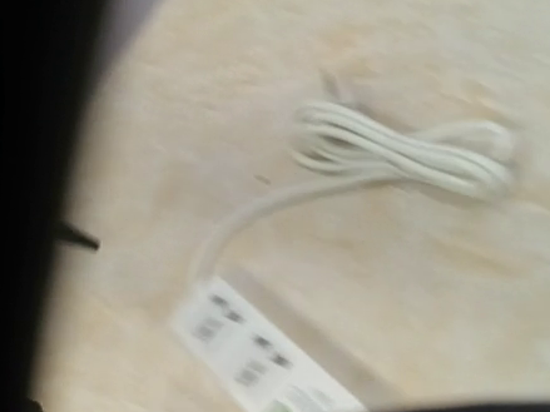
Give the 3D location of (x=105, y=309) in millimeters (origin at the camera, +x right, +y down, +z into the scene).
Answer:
(-139, 86, 510)

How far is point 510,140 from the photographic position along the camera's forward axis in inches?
16.07

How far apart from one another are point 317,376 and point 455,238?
0.123 m

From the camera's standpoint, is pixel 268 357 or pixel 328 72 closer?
pixel 268 357

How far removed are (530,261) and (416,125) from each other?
140mm

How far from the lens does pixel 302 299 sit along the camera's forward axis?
42.4 centimetres

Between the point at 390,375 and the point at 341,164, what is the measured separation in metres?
0.169

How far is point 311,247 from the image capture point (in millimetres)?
445

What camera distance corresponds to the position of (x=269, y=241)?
1.532 ft

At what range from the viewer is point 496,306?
1.174 feet

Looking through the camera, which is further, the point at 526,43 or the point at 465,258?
the point at 526,43

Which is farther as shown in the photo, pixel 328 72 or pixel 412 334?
pixel 328 72

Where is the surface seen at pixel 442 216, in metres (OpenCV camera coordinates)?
(0.108, 0.006, 0.409)

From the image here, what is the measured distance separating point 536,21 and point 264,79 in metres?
0.238

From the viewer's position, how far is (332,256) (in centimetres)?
43.2

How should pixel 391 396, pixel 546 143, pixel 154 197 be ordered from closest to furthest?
pixel 391 396, pixel 546 143, pixel 154 197

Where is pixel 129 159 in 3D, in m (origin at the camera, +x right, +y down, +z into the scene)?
(-0.141, -0.045, 0.609)

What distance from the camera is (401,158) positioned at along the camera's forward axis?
434mm

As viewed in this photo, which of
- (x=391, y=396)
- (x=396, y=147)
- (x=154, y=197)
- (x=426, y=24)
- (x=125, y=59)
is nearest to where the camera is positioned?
(x=391, y=396)

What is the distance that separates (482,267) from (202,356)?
183mm

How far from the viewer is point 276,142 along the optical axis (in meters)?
0.522

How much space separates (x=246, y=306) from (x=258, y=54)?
0.933 ft

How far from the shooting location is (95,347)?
1.612ft
